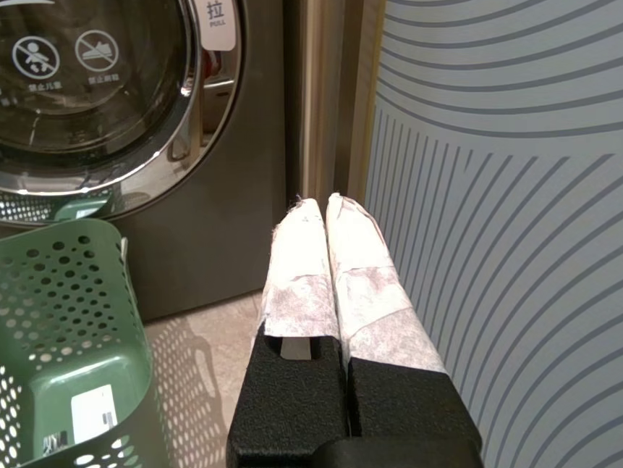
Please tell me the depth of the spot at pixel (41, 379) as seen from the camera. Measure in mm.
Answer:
about 825 millimetres
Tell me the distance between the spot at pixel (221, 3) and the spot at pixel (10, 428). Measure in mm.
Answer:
about 725 millimetres
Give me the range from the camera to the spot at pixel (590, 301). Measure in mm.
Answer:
about 228 millimetres
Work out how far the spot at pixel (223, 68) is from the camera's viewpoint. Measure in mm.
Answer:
about 661 millimetres
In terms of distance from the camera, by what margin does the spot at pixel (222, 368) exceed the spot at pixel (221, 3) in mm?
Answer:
about 261 millimetres
